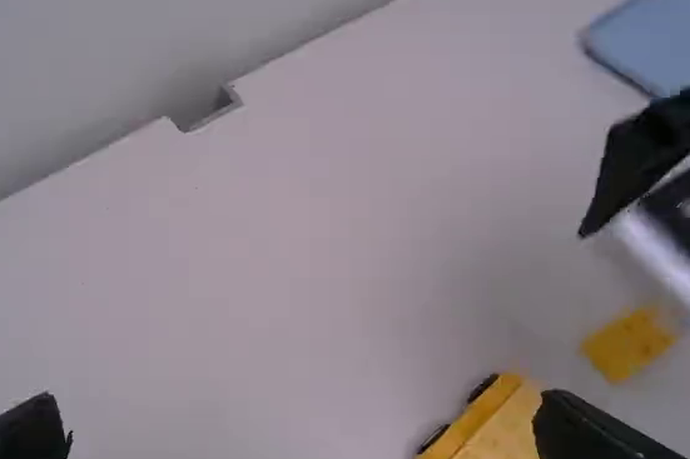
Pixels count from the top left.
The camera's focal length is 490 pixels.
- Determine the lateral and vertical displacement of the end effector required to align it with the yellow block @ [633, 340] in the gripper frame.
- 23.8 centimeters right and 14.3 centimeters down
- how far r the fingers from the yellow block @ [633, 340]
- 34.8 centimeters
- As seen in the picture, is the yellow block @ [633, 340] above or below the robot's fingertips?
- above
